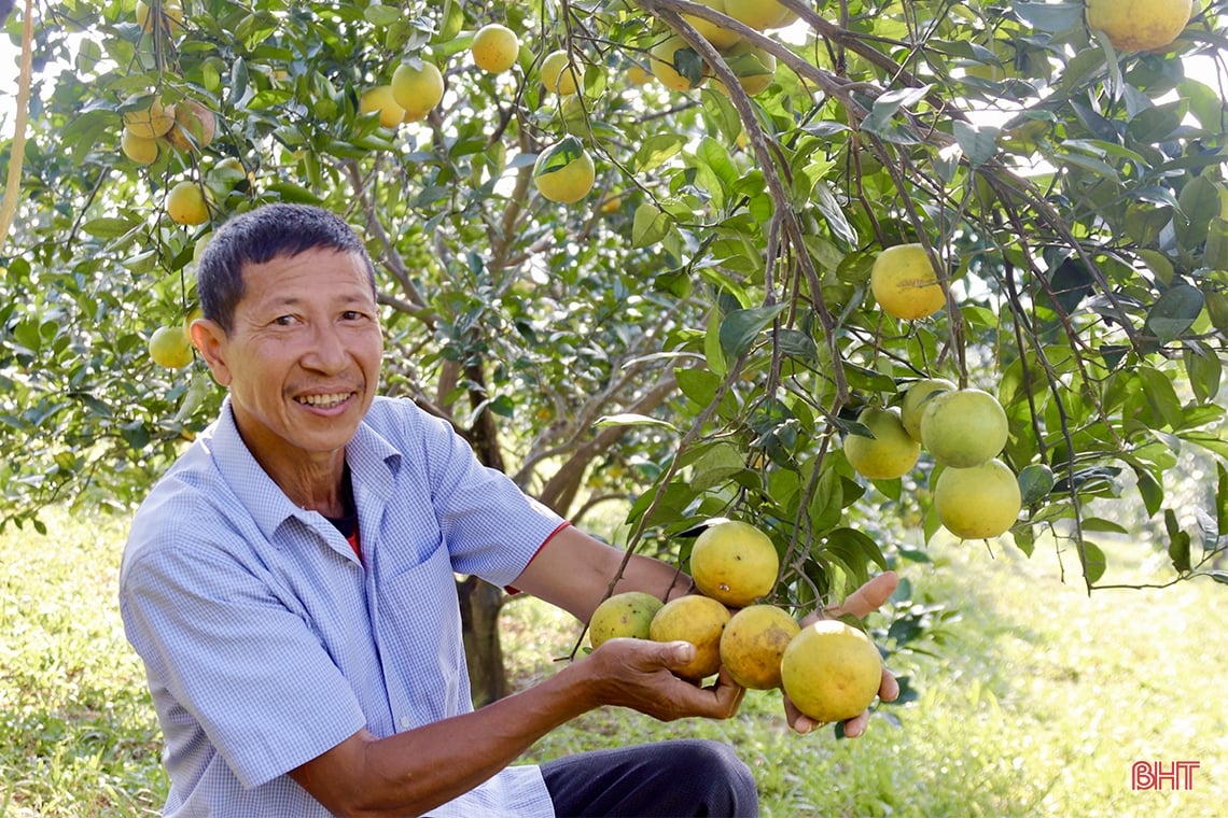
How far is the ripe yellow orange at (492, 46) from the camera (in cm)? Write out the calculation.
Edges: (495, 23), (495, 74)
Real span ≈ 8.9 cm
Span in the image = 74 − 23 = 51 px
Focal length ≈ 1120 px
Depth = focal length × real span / span in the image = 1120 × 8.9 / 51 = 195.5 cm
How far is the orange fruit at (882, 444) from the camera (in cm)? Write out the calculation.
Edges: (843, 445), (920, 445)
Real span ≈ 8.4 cm
Span in the image = 920 − 843 = 77 px
Depth = focal length × real span / span in the image = 1120 × 8.4 / 77 = 122.2 cm
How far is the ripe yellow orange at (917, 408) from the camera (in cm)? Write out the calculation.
Edges: (948, 379), (909, 436)
Real span ≈ 7.2 cm
Span in the image = √((948 − 909)² + (436 − 379)²) = 69 px
Depth = focal length × real span / span in the image = 1120 × 7.2 / 69 = 116.9 cm
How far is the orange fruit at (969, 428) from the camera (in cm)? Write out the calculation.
Edges: (919, 429), (1009, 429)
Real span ≈ 8.6 cm
Span in the image = 1009 − 919 = 90 px
Depth = focal length × real span / span in the image = 1120 × 8.6 / 90 = 107.0 cm
